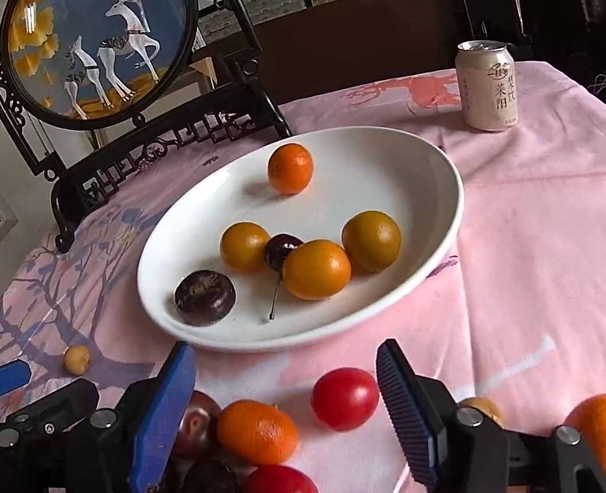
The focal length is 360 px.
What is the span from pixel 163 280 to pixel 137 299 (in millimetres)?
46

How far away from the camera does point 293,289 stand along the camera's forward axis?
0.686 feet

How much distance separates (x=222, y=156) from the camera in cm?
49.8

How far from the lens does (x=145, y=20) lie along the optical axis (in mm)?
387

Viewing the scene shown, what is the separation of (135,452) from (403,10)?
1.138 meters

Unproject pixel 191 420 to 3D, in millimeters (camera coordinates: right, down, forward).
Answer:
(-54, 86, 156)

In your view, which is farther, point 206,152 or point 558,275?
point 206,152

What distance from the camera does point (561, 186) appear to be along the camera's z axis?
0.743 feet

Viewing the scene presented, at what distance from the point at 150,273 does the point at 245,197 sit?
12.8 centimetres

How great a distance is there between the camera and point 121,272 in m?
0.336

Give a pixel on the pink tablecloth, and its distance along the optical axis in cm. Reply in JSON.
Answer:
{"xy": [585, 283], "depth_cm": 16.5}

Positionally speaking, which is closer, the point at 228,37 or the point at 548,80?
the point at 548,80

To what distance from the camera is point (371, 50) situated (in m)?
0.968

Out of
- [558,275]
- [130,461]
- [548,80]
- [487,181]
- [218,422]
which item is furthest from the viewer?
[548,80]

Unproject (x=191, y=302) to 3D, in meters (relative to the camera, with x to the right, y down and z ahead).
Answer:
(-0.073, 0.037, 0.227)

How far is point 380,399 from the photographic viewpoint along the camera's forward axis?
6.50 inches

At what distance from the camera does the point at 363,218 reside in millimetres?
215

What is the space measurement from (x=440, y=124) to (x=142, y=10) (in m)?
0.414
